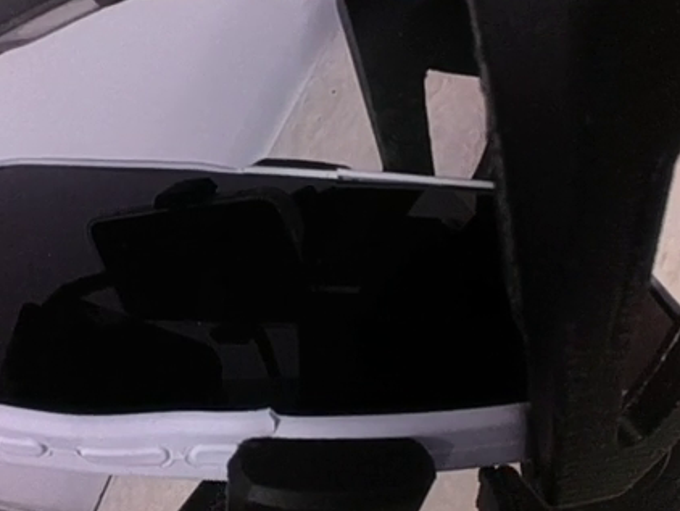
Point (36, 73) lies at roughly 19.2 in from the camera.
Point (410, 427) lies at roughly 2.8 in from the camera.
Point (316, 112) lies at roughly 22.3 in from the camera.
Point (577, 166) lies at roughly 1.7 in from the camera.
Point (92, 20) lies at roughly 19.7 in from the camera.
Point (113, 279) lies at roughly 3.5 in from the camera.
